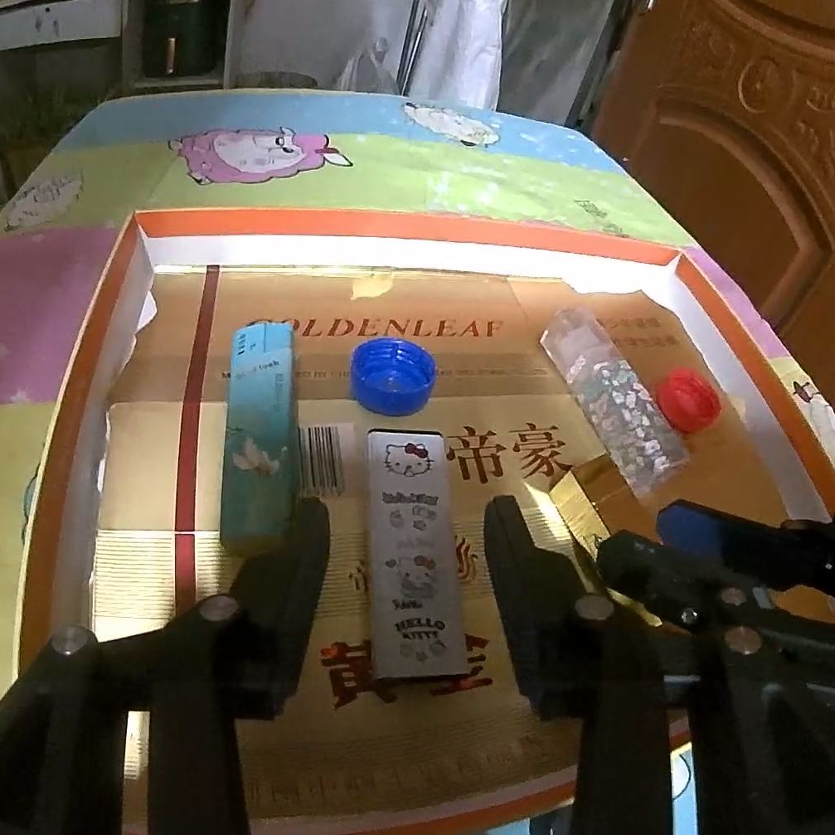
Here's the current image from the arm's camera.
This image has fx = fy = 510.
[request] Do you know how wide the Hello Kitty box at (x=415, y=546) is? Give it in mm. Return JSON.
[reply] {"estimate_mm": 25}
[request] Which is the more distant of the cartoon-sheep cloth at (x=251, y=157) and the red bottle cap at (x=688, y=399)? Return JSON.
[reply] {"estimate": "cartoon-sheep cloth"}
